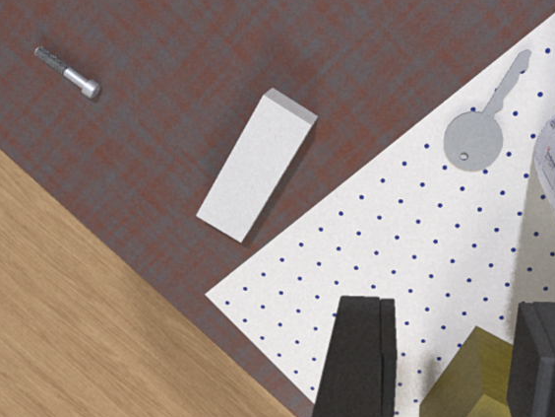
Centering the claw on the cube at (470, 405) means moving it 0.03 meters to the right and 0.13 meters down.
Pixel (3, 150) lies to the gripper's left.
The distance from the fingertips to the key at (482, 125) is 0.21 meters.
Along where the gripper points, the separation between its tips and the bolt is 0.22 meters.
